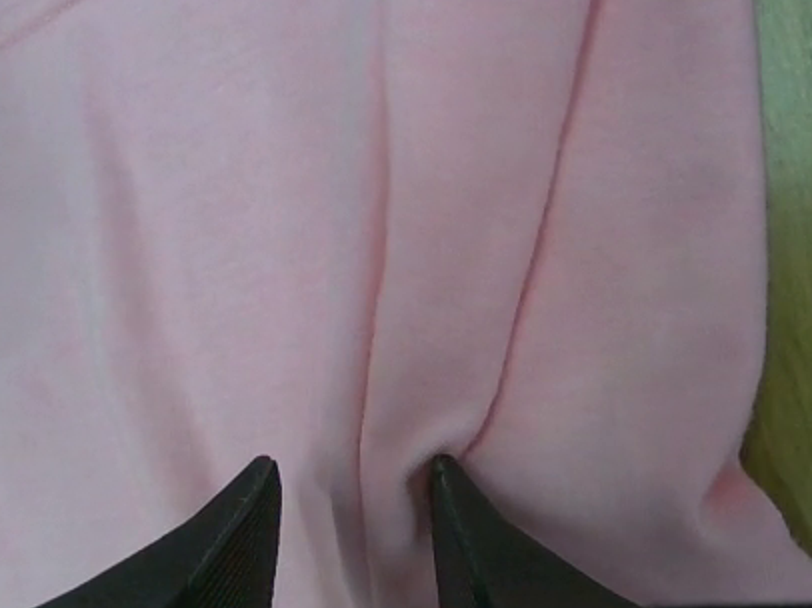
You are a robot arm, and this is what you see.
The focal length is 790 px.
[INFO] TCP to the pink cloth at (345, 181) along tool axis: 1.7 in
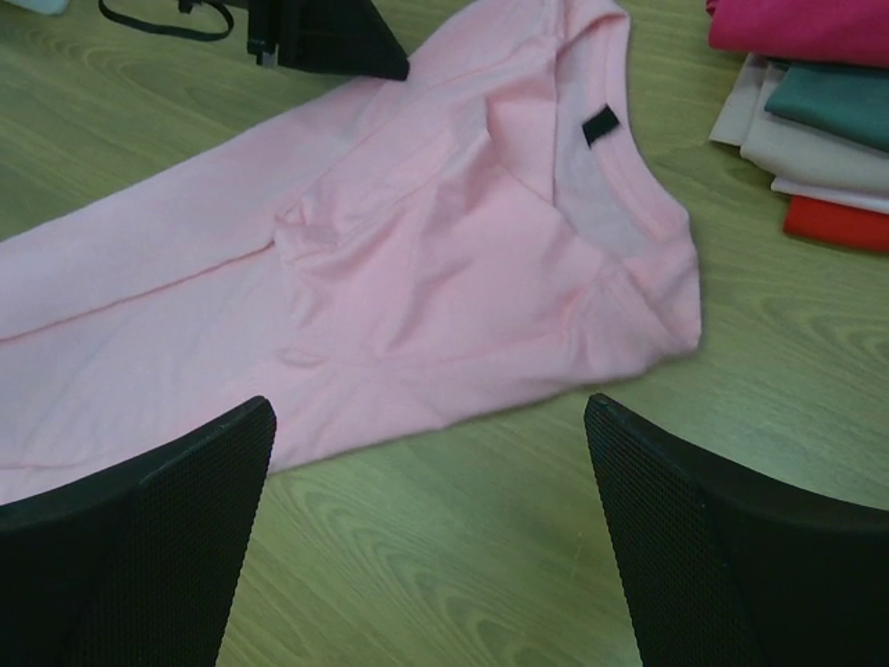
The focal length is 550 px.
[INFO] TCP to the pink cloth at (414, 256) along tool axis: 7.0 in
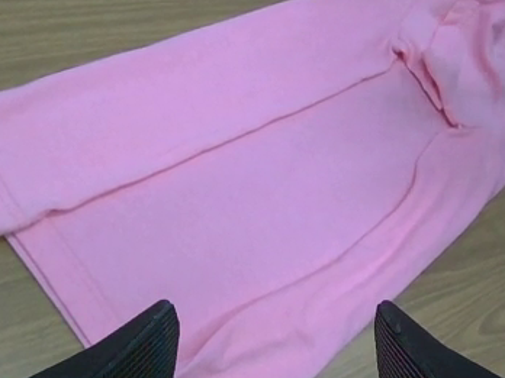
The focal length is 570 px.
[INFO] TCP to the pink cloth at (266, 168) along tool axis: 9.5 in
